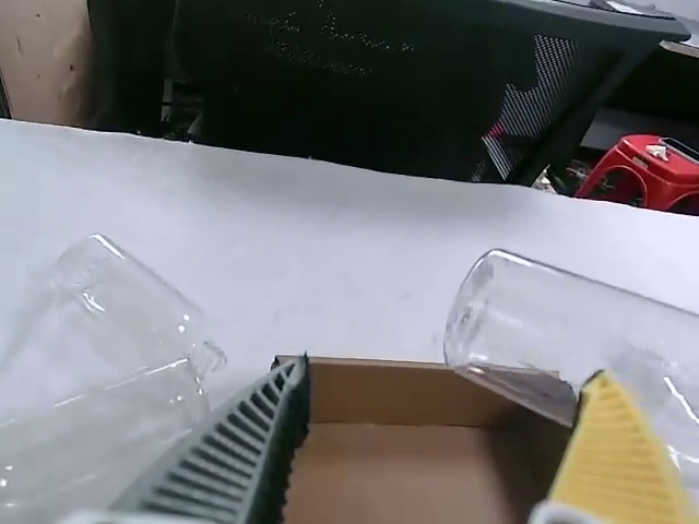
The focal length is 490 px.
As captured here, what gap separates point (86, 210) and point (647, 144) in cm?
146.7

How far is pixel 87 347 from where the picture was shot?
27.3 centimetres

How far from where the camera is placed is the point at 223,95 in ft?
1.77

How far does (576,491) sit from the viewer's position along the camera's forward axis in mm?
83

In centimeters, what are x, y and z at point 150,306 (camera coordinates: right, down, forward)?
(-12.3, 2.7, 30.3)

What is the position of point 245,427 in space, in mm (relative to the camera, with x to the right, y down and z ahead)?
(-20, 31, 93)

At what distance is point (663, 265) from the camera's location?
1.528 feet

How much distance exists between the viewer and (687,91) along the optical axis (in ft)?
5.90

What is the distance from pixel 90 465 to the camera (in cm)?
22.8

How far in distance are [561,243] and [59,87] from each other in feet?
3.12

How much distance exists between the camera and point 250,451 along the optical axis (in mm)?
88

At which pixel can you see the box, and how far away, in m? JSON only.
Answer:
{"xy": [403, 437], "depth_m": 0.269}

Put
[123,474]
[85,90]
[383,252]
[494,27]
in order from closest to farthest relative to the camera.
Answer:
[123,474] → [383,252] → [494,27] → [85,90]

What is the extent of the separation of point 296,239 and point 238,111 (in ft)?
0.80

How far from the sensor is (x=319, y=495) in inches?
9.34

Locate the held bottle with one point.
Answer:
[547,328]

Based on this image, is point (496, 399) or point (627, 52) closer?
point (496, 399)

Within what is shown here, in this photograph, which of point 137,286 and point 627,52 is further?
point 627,52

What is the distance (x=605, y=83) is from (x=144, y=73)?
130.6 centimetres
